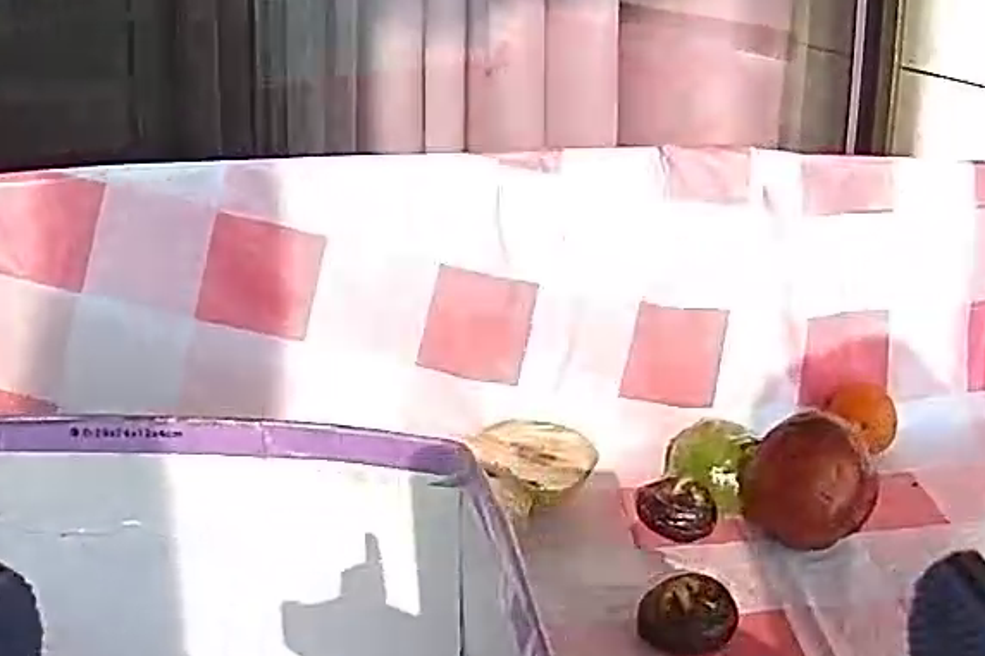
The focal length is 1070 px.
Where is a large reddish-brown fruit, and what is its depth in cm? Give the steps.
Position in the image: (811, 488)
Opposite edges: (781, 543), (842, 420)
Size in the image = √((842 − 781)² + (543 − 420)²) = 137 px
Actual size ≈ 6.5 cm
Depth = focal length × actual size ÷ size in the image = 1070 × 6.5 ÷ 137 = 50.8 cm
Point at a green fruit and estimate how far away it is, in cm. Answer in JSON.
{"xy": [717, 448], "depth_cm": 53.1}
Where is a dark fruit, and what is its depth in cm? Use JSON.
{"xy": [687, 618], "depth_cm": 41.6}
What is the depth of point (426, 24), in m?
0.76
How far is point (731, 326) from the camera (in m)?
0.57
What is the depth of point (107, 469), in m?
0.36
